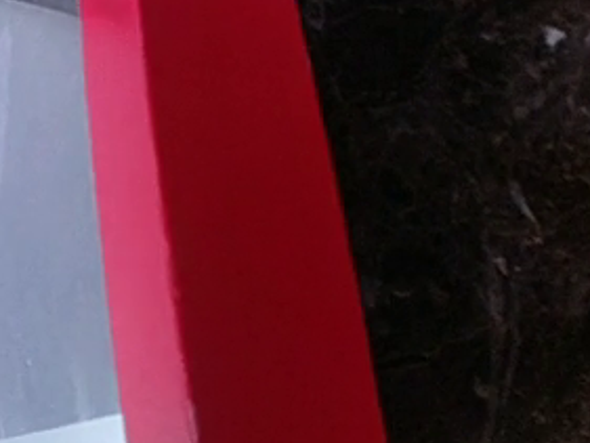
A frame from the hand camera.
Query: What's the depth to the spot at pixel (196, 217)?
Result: Roughly 7.5 cm.
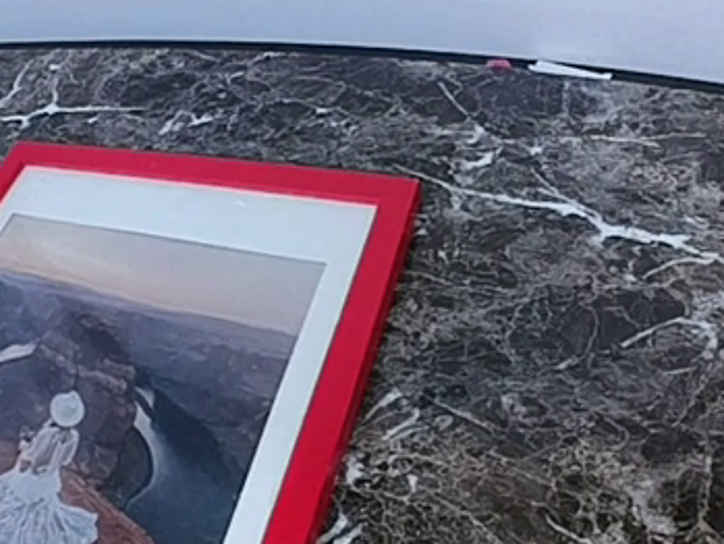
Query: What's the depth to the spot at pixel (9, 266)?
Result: Roughly 46.5 cm.
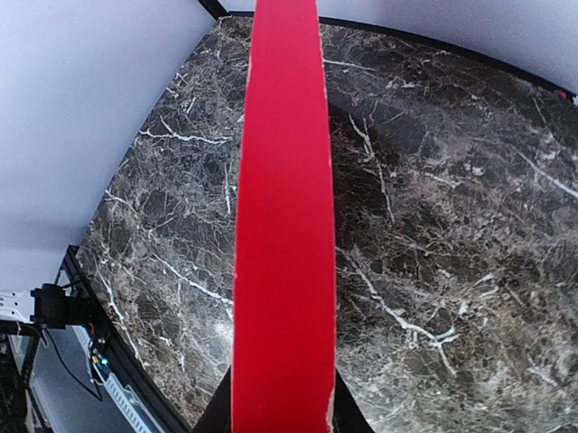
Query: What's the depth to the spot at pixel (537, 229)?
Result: Roughly 27.3 cm.
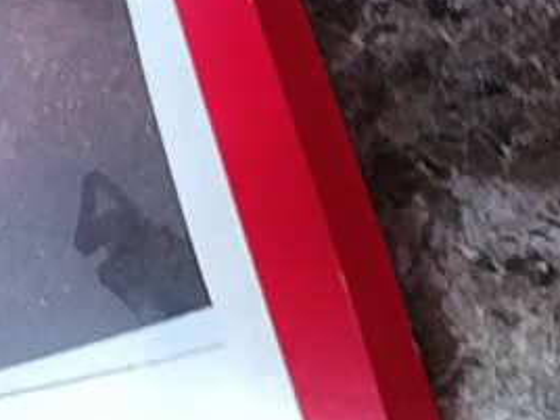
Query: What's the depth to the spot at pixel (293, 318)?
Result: Roughly 14.6 cm.
